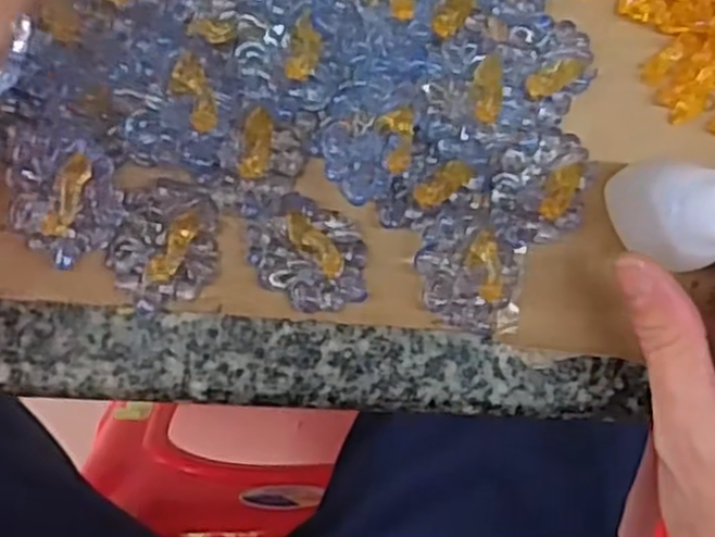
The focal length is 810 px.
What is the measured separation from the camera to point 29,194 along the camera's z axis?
24.9cm

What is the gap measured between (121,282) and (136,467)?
1.316 ft

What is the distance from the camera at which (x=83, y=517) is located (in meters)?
0.414

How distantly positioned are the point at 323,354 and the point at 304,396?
0.015m

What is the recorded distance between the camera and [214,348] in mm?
262

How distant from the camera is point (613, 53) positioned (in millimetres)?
256

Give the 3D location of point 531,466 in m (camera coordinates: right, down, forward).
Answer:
(0.083, 0.093, 0.373)

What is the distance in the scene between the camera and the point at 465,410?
0.265 meters

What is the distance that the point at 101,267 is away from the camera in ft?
0.830

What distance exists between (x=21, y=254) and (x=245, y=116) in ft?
0.251

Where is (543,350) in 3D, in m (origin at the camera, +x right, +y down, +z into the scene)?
(0.062, 0.027, 0.263)

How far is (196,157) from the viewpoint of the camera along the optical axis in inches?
9.48

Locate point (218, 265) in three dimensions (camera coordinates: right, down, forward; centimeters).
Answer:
(-4.0, -0.1, 25.5)

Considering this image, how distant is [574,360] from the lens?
26.5cm

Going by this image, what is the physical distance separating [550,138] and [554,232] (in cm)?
3.0

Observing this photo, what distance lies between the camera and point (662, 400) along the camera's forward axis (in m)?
0.223

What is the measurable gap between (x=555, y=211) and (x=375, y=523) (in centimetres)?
22.9

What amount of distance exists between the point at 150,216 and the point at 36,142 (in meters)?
0.036
